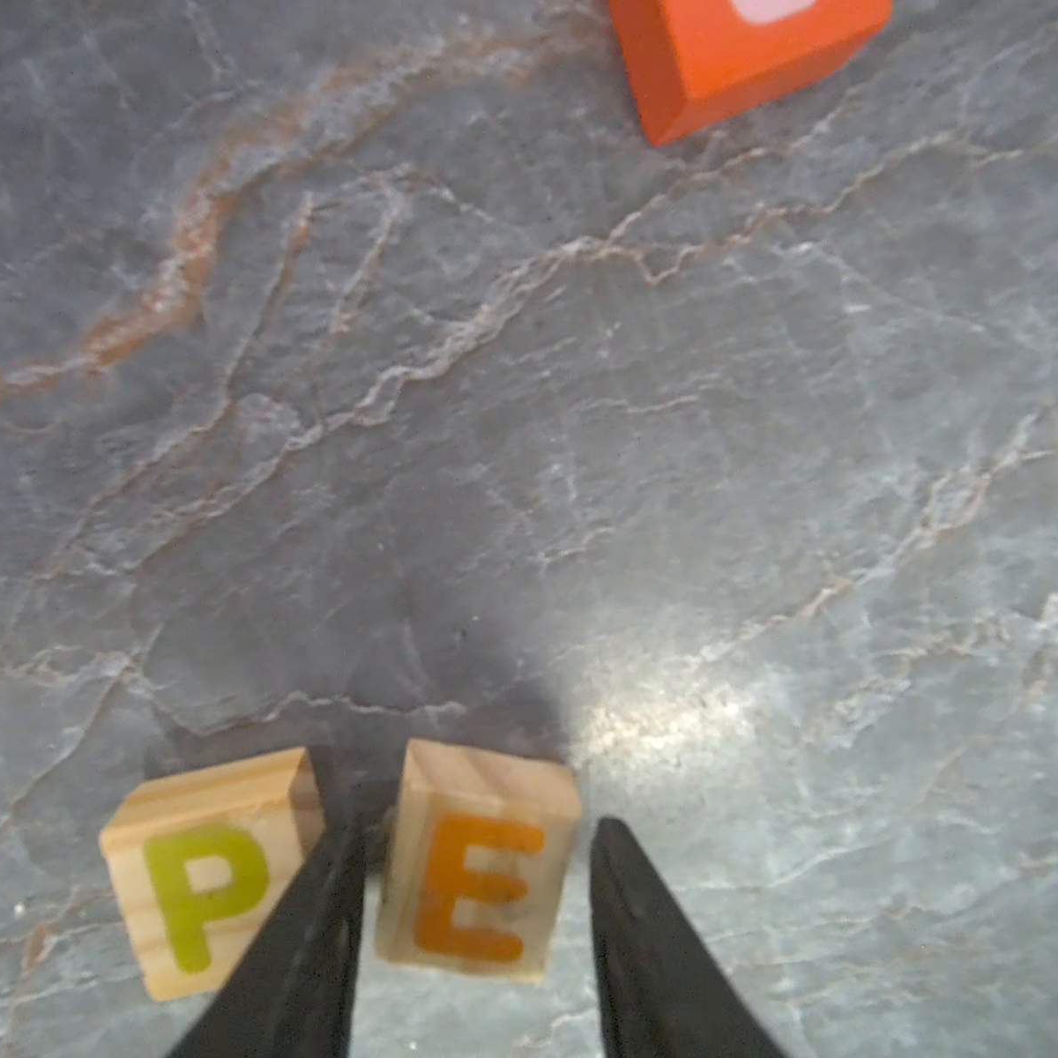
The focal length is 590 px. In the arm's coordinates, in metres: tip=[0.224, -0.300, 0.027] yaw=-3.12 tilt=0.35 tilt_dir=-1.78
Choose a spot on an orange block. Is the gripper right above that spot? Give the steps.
Orange block: at (715, 56)
Going straight down, the gripper lands at: (457, 856)
Gap right in the image ≈ 0.034 m
Gap up in the image ≈ 0.109 m
Image right, in the arm's axes = (cos(yaw), sin(yaw)) = (cos(-3.12), sin(-3.12)) = (-1.000, -0.022)
Image up, in the arm's axes = (-sin(yaw), cos(yaw)) = (0.022, -1.000)
Move = gap right · image right + gap up · image up = 0.034 · (-1.000, -0.022) + 0.109 · (0.022, -1.000) = (-0.032, -0.110) m
Target = tip + move = (0.224, -0.300) + (-0.032, -0.110) = (0.192, -0.410) m
Length of the move = √((-0.032)² + (-0.110)²) = 0.115 m
Lined up (within 0.02 m)? 0.115 ≥ 0.02, so no
